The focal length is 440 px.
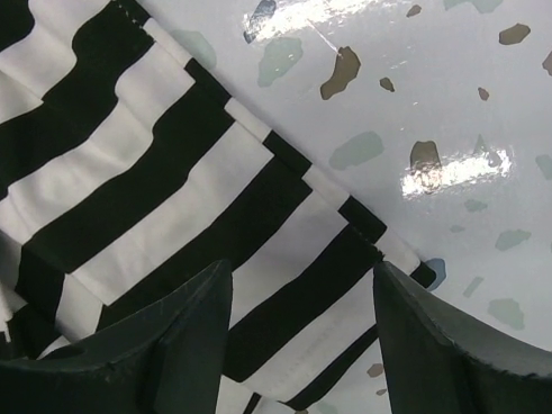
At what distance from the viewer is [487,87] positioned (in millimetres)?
153

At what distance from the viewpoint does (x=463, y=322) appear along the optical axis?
88 mm

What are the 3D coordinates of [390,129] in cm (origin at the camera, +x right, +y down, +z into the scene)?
(4.2, -2.8, 16.2)

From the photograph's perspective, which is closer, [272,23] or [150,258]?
[272,23]

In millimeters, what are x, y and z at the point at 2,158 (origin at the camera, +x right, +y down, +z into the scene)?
(-106, -19, 178)

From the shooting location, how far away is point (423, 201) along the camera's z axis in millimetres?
169

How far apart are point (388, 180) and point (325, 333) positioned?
0.219ft

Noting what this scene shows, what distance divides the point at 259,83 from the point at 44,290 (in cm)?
12.9

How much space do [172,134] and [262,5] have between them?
0.187ft

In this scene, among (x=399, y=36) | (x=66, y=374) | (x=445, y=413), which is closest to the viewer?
(x=66, y=374)

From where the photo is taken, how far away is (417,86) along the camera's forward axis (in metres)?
0.156

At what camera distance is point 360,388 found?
0.650ft

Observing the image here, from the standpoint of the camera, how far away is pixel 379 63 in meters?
0.155

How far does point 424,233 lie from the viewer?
0.172 metres

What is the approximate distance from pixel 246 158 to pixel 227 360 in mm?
84

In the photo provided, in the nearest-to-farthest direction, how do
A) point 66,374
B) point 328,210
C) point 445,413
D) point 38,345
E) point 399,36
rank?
point 66,374 → point 445,413 → point 399,36 → point 328,210 → point 38,345

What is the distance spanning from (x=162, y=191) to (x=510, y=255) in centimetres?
14.1

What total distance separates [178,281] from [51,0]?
113mm

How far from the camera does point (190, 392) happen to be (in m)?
0.097

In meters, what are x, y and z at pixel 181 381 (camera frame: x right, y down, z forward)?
(-0.019, 0.036, 0.090)

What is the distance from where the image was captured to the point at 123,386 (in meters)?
0.062

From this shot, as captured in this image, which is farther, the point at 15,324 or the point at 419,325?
the point at 15,324

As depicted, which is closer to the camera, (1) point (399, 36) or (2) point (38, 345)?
(1) point (399, 36)
